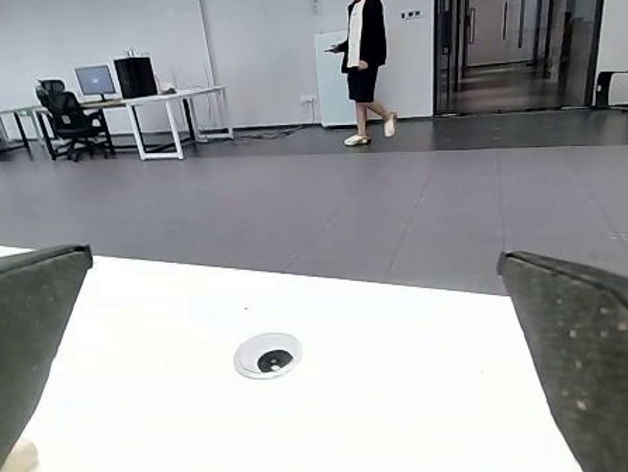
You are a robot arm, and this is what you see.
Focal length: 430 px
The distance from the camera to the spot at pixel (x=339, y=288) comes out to 41.1 centimeters.
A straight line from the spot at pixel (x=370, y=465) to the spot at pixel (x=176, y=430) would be 12.6 centimeters long.
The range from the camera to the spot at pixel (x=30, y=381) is 7.3 centimeters.
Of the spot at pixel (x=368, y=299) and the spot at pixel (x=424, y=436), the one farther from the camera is the spot at pixel (x=368, y=299).
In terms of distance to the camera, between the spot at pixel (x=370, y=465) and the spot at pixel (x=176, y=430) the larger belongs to the spot at pixel (x=176, y=430).
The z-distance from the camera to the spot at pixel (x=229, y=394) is 30.0 centimeters.
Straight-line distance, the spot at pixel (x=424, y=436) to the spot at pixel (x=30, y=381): 23.1 centimeters.
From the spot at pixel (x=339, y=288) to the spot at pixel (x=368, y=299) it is 3.6 centimeters.
